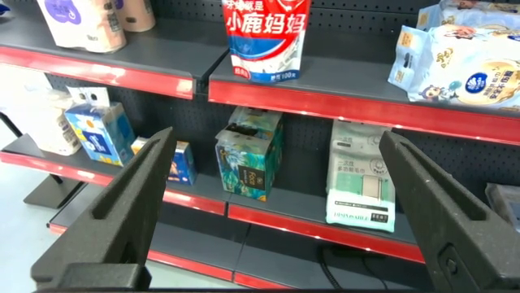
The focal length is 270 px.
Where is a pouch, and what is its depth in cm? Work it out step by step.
Location: (266, 41)
Endpoints: (228, 41), (304, 41)
Span in the image = 304 - 228 = 76 px
True span: about 13.1 cm
Depth = focal length * true span / span in the image = 270 * 13.1 / 76 = 46.5 cm
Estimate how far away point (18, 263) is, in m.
1.057
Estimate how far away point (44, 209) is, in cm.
121.4
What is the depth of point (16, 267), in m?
1.047
